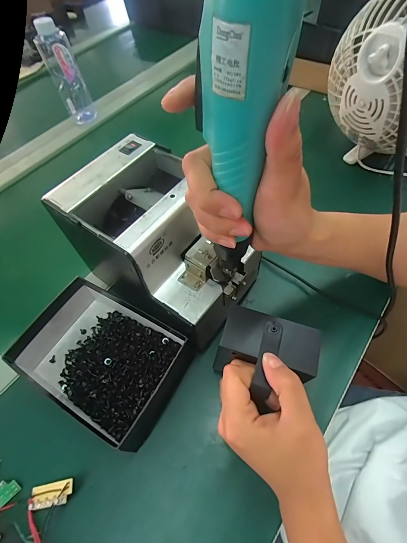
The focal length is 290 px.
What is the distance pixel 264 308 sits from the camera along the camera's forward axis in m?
0.36

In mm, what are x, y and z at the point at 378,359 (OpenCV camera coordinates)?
(310, 155, 515)

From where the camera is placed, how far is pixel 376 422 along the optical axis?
0.38 metres

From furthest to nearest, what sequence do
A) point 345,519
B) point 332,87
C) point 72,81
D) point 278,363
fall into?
1. point 72,81
2. point 332,87
3. point 345,519
4. point 278,363

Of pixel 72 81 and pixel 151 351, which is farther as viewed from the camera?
pixel 72 81

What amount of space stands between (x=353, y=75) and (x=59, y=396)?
53.9cm

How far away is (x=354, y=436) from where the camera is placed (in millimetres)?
370

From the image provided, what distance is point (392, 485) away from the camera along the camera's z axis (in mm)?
311

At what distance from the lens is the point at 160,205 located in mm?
257

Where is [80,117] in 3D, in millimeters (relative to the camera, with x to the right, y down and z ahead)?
(-274, -343, 648)

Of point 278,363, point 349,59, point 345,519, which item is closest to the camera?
point 278,363

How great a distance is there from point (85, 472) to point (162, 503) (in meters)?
0.08

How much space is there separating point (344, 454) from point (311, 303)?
193mm

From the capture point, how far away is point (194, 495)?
259 mm

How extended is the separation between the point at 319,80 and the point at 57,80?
0.54 metres

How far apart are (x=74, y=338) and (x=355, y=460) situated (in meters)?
0.37

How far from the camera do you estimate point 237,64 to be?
0.400 ft

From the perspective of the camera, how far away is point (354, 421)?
380 mm

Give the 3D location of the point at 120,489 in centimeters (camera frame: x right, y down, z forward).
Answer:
(-7.6, 20.0, 26.7)

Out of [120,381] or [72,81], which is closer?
[120,381]

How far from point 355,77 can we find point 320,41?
24.1 centimetres

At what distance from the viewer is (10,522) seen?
25.7 centimetres

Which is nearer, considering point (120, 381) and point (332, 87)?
point (120, 381)
